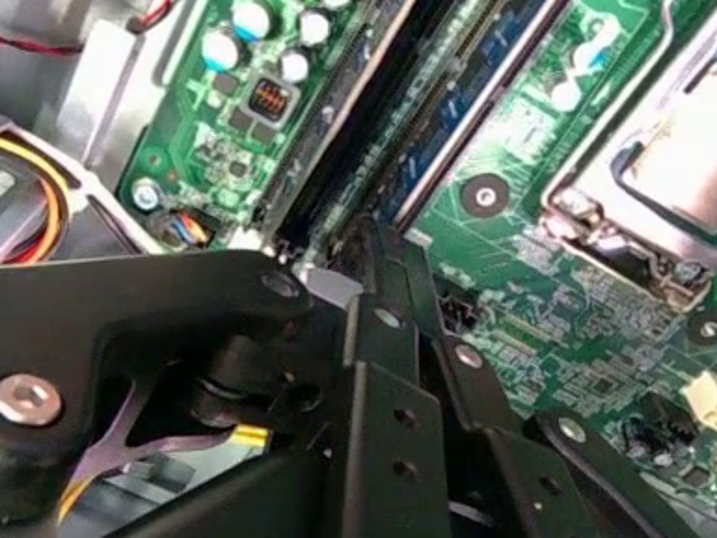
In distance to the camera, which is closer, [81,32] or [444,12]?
[444,12]

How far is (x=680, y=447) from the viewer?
0.717 ft

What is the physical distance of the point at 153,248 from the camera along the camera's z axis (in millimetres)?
184

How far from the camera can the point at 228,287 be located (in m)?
0.110

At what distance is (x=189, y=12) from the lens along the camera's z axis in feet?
0.573

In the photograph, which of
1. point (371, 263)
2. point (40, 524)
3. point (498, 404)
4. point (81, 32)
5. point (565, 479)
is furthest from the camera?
point (81, 32)

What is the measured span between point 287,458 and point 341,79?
9.6cm

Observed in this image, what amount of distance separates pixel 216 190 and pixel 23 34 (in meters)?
0.062

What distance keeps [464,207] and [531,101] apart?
0.030 metres

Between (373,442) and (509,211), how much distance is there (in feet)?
0.374

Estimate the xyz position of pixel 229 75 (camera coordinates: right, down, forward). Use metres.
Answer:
(-0.030, -0.044, 0.172)

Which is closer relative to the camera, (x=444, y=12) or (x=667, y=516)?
(x=667, y=516)

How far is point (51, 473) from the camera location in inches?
2.76

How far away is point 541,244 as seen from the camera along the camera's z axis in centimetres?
19.3

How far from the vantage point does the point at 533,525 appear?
0.283 ft

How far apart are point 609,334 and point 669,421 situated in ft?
0.116

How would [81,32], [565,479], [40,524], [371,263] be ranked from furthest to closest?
[81,32]
[371,263]
[565,479]
[40,524]

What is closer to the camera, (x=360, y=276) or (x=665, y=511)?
(x=665, y=511)

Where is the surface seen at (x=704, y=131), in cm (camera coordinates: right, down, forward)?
(7.9, -3.1, 17.3)

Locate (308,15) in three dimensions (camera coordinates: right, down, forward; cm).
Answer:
(-1.1, -5.2, 15.6)

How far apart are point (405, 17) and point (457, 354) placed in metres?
0.067

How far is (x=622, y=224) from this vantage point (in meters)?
0.186

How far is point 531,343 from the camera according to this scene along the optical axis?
20.8cm
